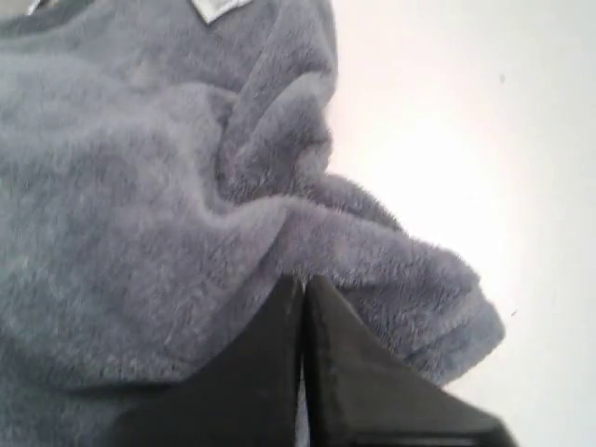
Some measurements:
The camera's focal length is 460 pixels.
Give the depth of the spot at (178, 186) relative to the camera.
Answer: Approximately 6.8 inches.
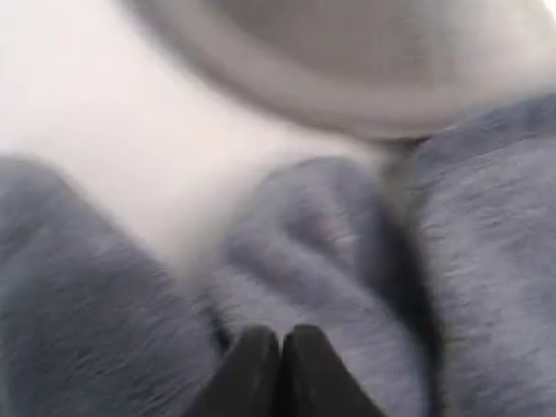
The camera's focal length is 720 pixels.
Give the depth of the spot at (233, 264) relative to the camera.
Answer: Approximately 8.7 inches.
